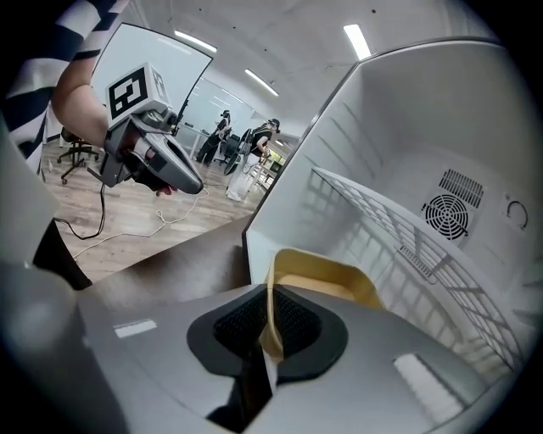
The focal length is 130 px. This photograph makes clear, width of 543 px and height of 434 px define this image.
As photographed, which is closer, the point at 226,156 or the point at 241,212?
the point at 241,212

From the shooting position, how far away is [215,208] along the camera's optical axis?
6.104 feet

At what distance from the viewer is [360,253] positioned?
0.24 m

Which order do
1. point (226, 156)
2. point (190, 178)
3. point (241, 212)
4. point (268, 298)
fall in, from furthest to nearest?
point (226, 156), point (241, 212), point (190, 178), point (268, 298)

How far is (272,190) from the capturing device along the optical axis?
0.23 metres

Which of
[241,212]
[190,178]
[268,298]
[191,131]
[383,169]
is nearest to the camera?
[268,298]

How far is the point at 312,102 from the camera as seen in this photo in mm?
3115

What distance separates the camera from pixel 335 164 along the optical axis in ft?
0.70

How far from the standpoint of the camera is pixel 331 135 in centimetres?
18.8

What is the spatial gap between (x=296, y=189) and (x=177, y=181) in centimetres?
18.8

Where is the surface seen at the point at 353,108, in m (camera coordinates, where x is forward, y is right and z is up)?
(0.165, 0.146, 0.195)

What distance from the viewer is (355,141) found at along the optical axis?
7.74 inches

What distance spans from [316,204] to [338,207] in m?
0.06

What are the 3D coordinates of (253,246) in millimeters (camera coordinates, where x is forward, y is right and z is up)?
(234, -34, -54)

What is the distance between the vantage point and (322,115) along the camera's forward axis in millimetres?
172

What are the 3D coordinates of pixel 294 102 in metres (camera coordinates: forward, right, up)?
(3.539, 0.802, 4.021)

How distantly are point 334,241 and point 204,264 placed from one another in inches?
11.50

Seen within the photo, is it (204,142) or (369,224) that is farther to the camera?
(204,142)

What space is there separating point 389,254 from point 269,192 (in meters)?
0.26

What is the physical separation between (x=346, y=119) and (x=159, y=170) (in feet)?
0.98

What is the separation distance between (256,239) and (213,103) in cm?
491.9

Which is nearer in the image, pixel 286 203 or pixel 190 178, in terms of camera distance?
pixel 190 178

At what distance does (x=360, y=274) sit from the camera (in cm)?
14.7
